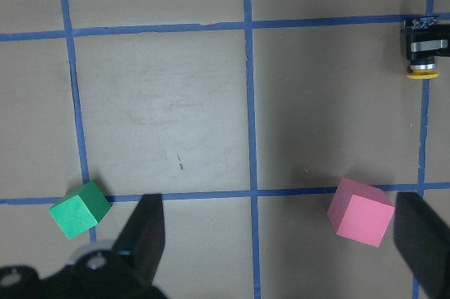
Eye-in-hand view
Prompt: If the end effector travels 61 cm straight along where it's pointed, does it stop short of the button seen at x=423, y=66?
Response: no

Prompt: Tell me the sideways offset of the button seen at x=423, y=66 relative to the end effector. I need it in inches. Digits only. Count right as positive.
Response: +7.8

